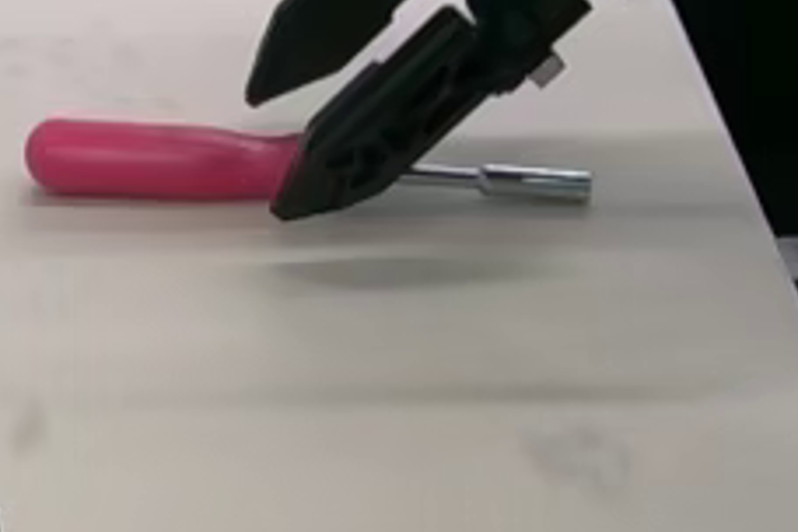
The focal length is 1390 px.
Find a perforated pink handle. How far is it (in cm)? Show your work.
Location: (78, 159)
Edges: (28, 156), (287, 167)
Size in pixels = sqrt((287 - 28)^2 + (167 - 156)^2) = 259 px
True size: about 7.7 cm
Distance from the camera = focal length * true size / size in pixels = 1390 * 7.7 / 259 = 41.3 cm
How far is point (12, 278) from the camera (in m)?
0.39
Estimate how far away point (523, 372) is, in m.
0.35
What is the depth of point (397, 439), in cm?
32.8
